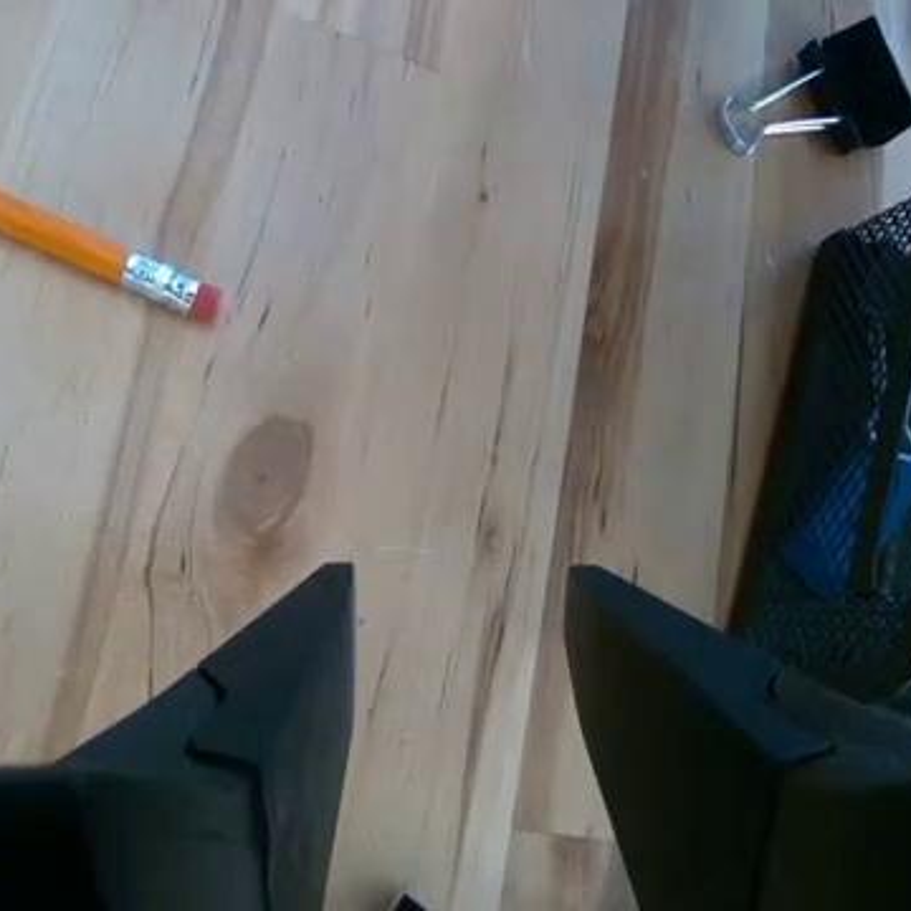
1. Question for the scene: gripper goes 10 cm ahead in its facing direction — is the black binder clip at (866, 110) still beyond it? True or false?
true
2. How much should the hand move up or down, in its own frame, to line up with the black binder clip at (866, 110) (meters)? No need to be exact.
up 0.07 m
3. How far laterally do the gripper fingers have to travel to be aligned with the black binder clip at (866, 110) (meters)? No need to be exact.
right 0.12 m
